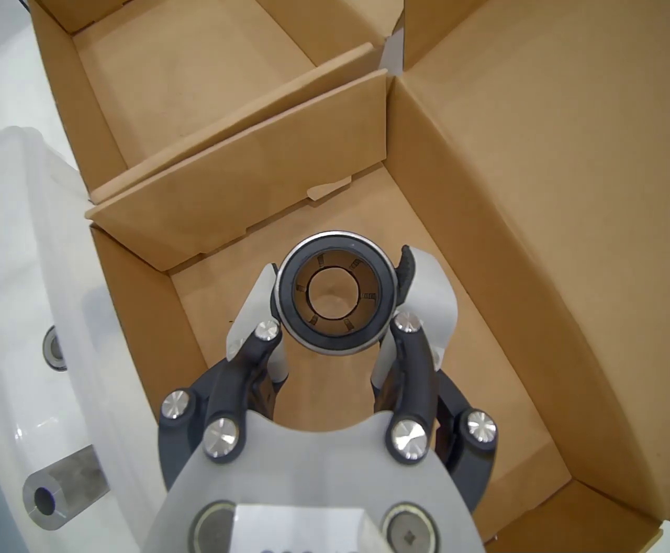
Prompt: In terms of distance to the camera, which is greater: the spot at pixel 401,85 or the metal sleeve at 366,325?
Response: The spot at pixel 401,85

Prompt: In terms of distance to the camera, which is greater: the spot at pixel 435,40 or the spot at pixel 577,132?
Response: The spot at pixel 435,40

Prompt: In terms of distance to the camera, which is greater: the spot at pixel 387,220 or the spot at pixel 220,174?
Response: The spot at pixel 387,220

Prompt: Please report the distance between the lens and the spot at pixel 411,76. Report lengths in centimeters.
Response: Around 13.7 centimeters

